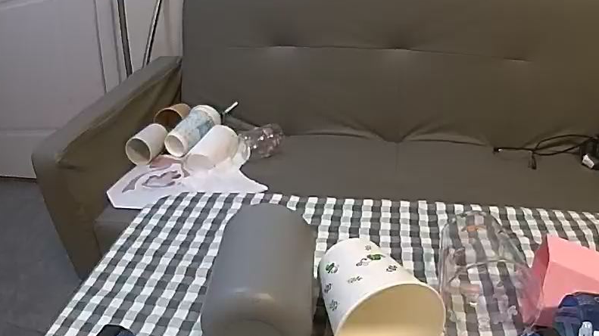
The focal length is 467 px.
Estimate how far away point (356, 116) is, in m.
1.166
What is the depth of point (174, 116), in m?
1.127
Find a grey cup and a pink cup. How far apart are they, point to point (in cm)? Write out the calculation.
Grey cup: at (259, 287), depth ~ 26.8 cm
Pink cup: at (593, 276), depth ~ 28.5 cm
Offset in the image plane ~ 22.5 cm
Depth offset = 28.5 - 26.8 = 1.7 cm
Total distance = sqrt(offset in the image plane**2 + depth offset**2) = sqrt(22.5**2 + 1.7**2) = 22.6 cm
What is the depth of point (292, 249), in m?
0.310
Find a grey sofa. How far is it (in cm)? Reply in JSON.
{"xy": [393, 74], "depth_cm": 112.5}
